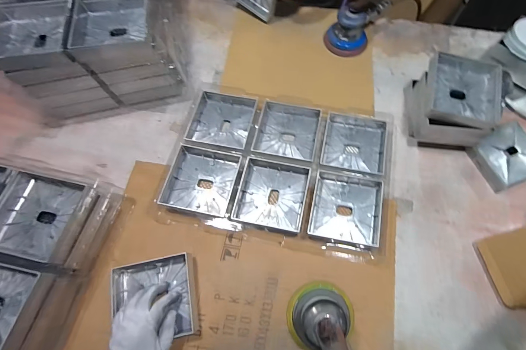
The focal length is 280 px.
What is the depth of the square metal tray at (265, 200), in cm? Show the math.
Endpoints: (238, 188), (305, 201)
Actual size ≈ 13.8 cm
Size in pixels = √((305 − 238)² + (201 − 188)²) = 68 px
Distance from the camera = focal length × actual size ÷ size in pixels = 280 × 13.8 ÷ 68 = 56.8 cm
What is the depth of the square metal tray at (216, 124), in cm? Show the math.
Endpoints: (194, 114), (251, 126)
Actual size ≈ 13.3 cm
Size in pixels = √((251 − 194)² + (126 − 114)²) = 58 px
Distance from the camera = focal length × actual size ÷ size in pixels = 280 × 13.3 ÷ 58 = 64.2 cm
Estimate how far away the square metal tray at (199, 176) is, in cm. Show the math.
Endpoints: (168, 174), (233, 189)
Actual size ≈ 13.8 cm
Size in pixels = √((233 − 168)² + (189 − 174)²) = 67 px
Distance from the camera = focal length × actual size ÷ size in pixels = 280 × 13.8 ÷ 67 = 57.7 cm
